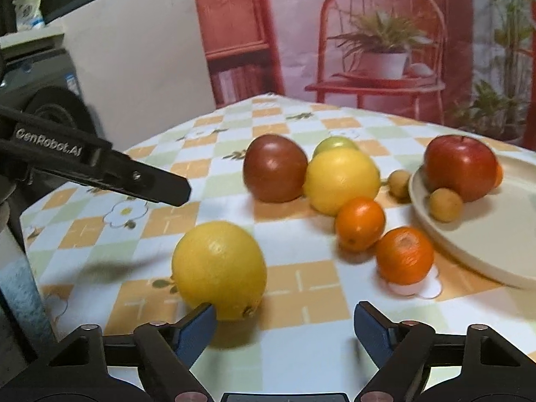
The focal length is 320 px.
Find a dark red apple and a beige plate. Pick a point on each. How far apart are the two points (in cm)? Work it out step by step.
Dark red apple: pixel (274, 163), depth ≈ 26.2 cm
Beige plate: pixel (502, 236), depth ≈ 21.4 cm
Gap across the image ≈ 19.6 cm
Depth gap = 26.2 - 21.4 = 4.8 cm
Total distance = sqrt(gap across the image^2 + depth gap^2) = sqrt(19.6^2 + 4.8^2) = 20.2 cm
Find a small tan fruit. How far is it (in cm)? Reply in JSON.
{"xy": [446, 206], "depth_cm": 22.3}
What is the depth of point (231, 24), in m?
0.745
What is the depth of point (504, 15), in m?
0.672
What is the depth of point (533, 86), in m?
0.808
